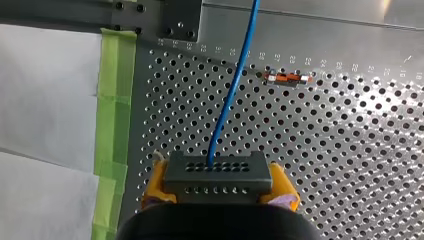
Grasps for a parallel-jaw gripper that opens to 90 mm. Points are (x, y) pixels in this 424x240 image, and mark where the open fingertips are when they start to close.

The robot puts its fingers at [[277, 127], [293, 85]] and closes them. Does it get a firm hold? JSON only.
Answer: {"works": false, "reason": "finger_hits_object"}

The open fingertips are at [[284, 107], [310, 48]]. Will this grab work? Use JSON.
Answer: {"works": true}

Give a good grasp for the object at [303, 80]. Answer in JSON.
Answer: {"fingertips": [[282, 93], [285, 58]]}

